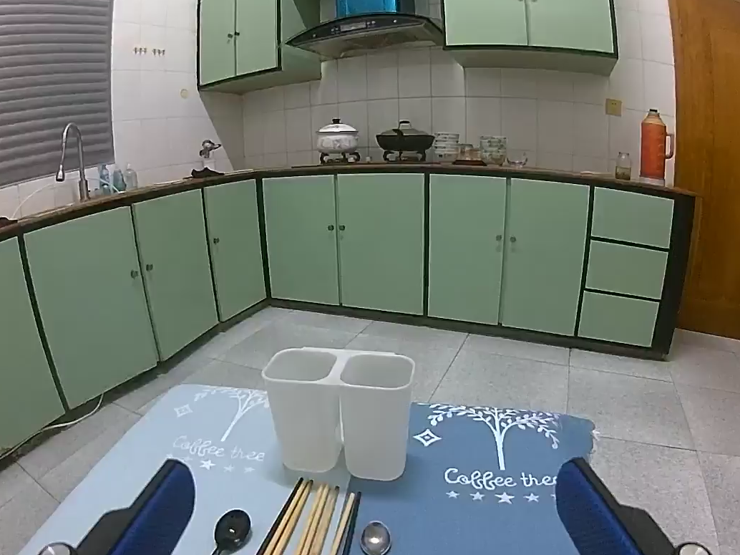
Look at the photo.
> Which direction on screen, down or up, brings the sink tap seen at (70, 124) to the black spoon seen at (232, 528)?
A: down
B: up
A
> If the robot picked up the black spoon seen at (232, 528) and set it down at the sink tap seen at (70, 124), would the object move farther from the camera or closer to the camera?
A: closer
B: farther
B
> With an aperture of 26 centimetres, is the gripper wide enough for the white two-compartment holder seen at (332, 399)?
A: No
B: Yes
B
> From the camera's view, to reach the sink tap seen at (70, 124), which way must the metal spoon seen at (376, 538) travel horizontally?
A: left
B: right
A
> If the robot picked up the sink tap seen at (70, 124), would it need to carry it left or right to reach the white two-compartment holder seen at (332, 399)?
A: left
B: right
B
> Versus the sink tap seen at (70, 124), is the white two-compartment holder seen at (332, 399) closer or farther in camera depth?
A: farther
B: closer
B
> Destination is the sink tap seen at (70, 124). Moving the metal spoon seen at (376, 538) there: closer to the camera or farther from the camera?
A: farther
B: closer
A
